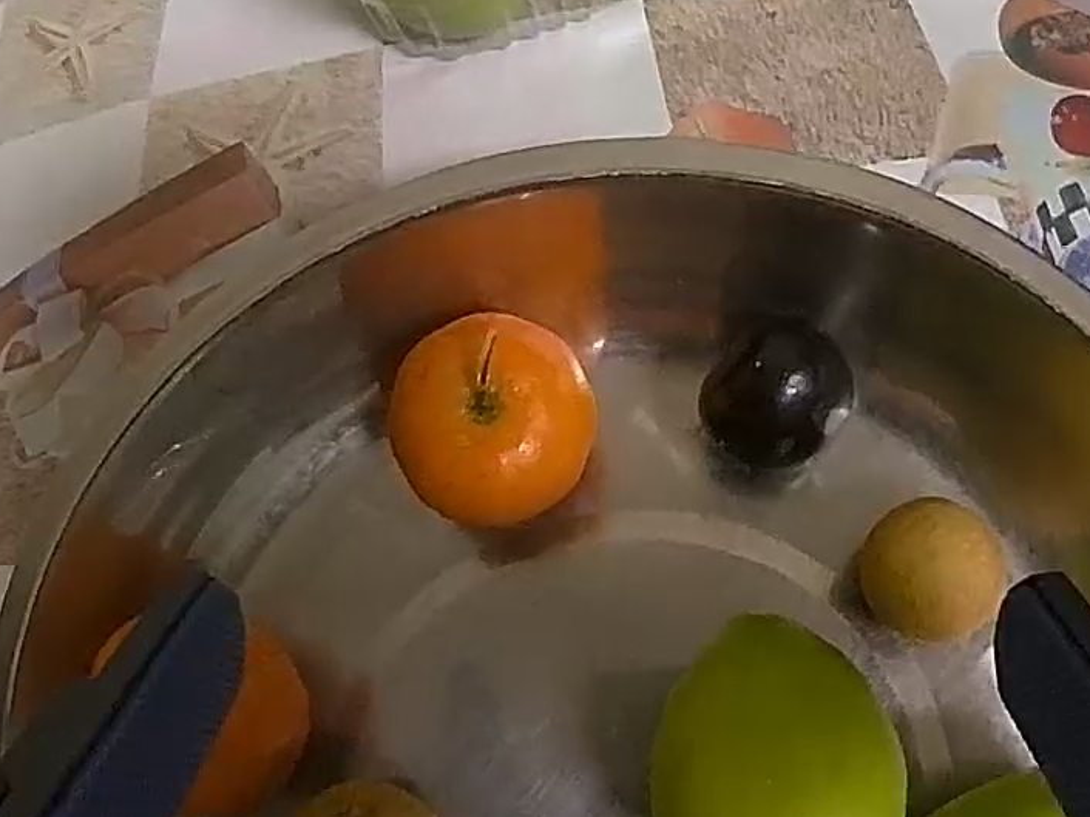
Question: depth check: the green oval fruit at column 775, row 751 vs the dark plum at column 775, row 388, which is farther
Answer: The dark plum.

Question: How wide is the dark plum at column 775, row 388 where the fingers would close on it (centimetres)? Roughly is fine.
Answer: About 2 centimeters.

